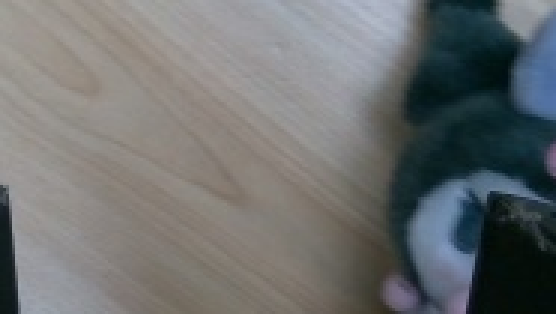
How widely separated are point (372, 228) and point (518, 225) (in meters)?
0.090

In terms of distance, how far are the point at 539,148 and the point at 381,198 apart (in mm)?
48

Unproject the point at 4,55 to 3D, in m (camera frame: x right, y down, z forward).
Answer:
(-0.073, -0.027, 0.168)

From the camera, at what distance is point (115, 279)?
0.557ft

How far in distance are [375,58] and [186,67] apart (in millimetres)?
51

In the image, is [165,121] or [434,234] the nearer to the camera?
[434,234]

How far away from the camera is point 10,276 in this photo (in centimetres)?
9.1

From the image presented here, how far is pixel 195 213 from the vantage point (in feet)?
0.571

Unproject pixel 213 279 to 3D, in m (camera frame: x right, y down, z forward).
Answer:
(-0.018, 0.033, 0.174)

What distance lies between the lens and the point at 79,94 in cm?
17.1

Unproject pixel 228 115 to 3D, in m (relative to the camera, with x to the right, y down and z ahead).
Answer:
(-0.014, -0.011, 0.177)

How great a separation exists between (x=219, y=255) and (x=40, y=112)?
0.062 meters

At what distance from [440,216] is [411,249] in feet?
0.033

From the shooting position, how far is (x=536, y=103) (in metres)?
0.149

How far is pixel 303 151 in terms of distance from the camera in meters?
0.179

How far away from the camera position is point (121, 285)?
0.170 metres

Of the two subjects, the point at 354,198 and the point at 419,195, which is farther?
the point at 354,198

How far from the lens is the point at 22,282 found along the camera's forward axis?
0.166m

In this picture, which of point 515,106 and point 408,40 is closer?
point 515,106

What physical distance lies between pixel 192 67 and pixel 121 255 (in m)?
0.054

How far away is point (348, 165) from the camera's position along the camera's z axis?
0.181 m
